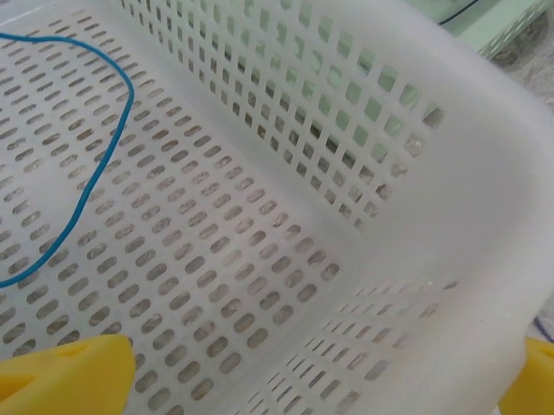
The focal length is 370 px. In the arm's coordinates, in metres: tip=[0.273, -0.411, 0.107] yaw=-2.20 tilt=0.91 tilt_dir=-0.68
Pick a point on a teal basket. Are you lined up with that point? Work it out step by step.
Teal basket: at (490, 24)
Where the gripper would land if lowered straight down: (299, 373)
Error right in the picture ≈ 0.075 m
Error up in the picture ≈ 0.129 m
Picture right, in the arm's axes = (cos(yaw), sin(yaw)) = (cos(-2.20), sin(-2.20)) = (-0.589, -0.808)
Picture up, in the arm's axes = (-sin(yaw), cos(yaw)) = (0.808, -0.589)
Move = error right × picture right + error up × picture up = 0.075 × (-0.589, -0.808) + 0.129 × (0.808, -0.589) = (0.060, -0.137) m
Goal = tip + move = (0.273, -0.411) + (0.060, -0.137) = (0.333, -0.548) m
Length of the move = √(0.060² + (-0.137)²) = 0.150 m
Lined up (within 0.02 m)? 0.150 ≥ 0.02, so no
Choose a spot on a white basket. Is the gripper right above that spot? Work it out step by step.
White basket: at (334, 221)
Where the gripper would land if lowered straight down: (299, 373)
Error right in the picture ≈ 0.017 m
Error up in the picture ≈ 0.074 m
Picture right, in the arm's axes = (cos(yaw), sin(yaw)) = (cos(-2.20), sin(-2.20)) = (-0.589, -0.808)
Picture up, in the arm's axes = (-sin(yaw), cos(yaw)) = (0.808, -0.589)
Move = error right × picture right + error up × picture up = 0.017 × (-0.589, -0.808) + 0.074 × (0.808, -0.589) = (0.050, -0.057) m
Goal = tip + move = (0.273, -0.411) + (0.050, -0.057) = (0.323, -0.468) m
Length of the move = √(0.050² + (-0.057)²) = 0.076 m
Lined up (within 0.02 m)? 0.076 ≥ 0.02, so no
